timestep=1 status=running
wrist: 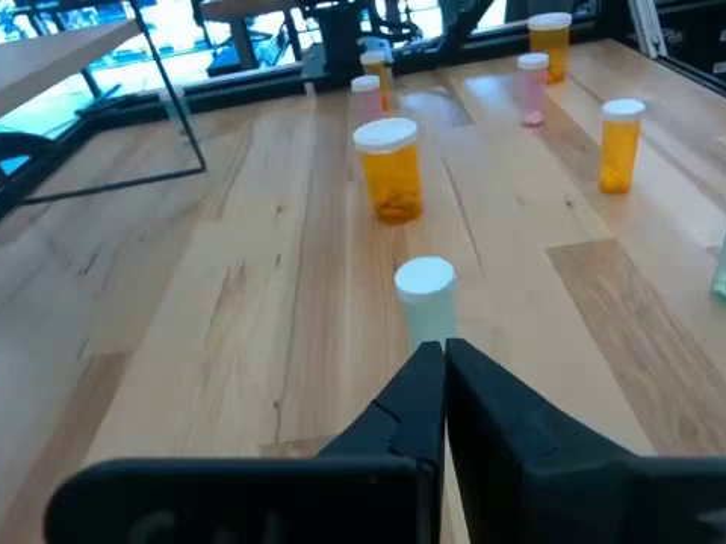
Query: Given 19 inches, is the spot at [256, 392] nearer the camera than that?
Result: Yes.
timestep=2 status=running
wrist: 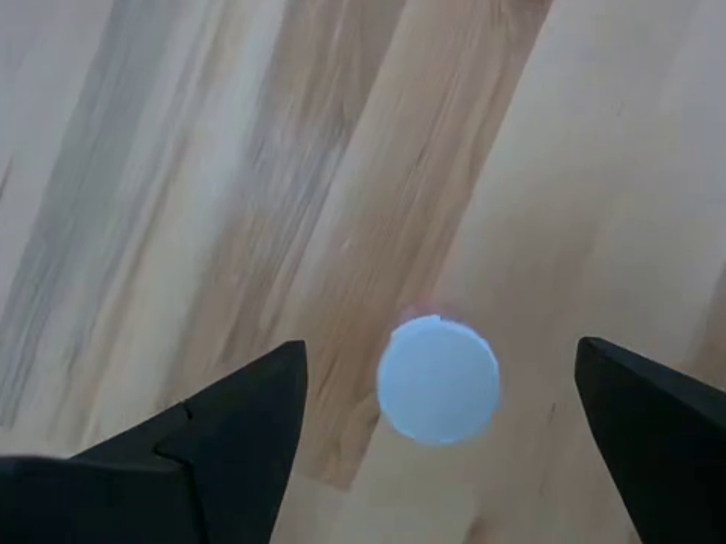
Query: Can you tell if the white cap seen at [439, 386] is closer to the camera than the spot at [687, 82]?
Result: Yes.
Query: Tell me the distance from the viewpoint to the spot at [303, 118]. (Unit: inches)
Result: 6.6 inches.
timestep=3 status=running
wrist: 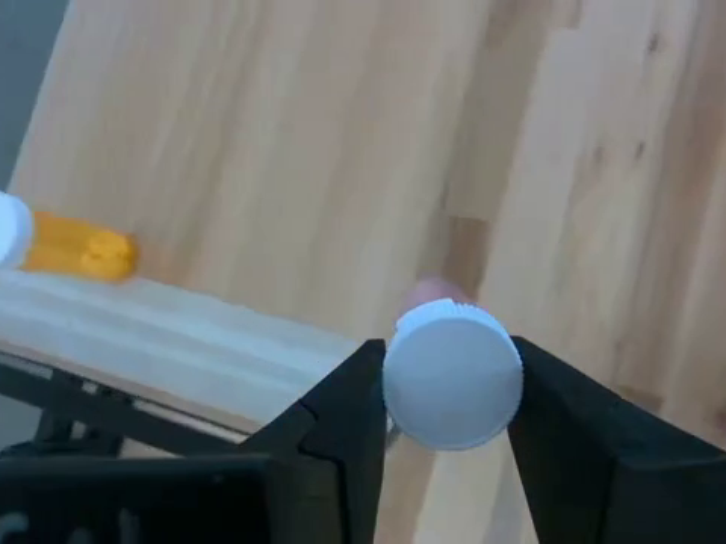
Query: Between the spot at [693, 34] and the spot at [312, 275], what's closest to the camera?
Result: The spot at [312, 275].
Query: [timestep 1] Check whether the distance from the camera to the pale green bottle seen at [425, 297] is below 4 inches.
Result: No.
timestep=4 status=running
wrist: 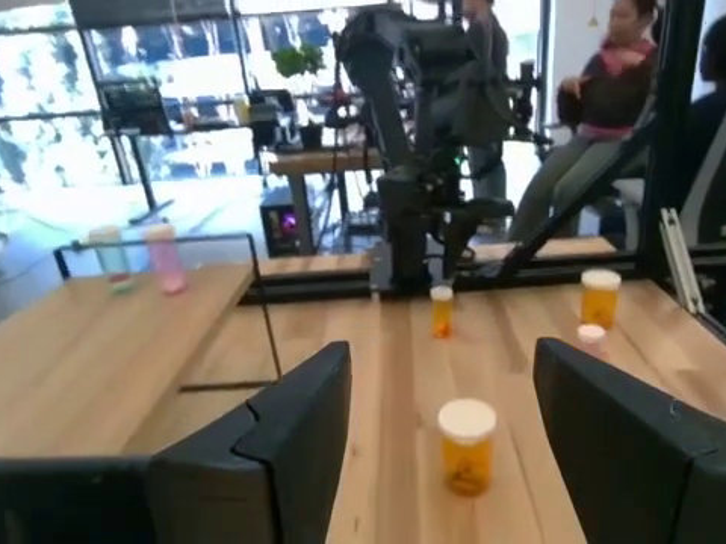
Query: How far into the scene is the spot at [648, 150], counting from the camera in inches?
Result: 26.3 inches.
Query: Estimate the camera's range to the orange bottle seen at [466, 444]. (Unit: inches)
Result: 14.7 inches.
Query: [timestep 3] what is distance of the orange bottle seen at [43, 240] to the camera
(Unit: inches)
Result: 6.9 inches.
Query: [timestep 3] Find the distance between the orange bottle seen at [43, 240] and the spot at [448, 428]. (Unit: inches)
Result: 6.2 inches.
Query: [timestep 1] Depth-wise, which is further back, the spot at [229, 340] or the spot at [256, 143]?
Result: The spot at [256, 143].
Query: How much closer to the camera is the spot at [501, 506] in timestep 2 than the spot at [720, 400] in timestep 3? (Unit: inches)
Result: 4.8 inches.
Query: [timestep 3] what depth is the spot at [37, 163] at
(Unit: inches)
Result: 9.5 inches.
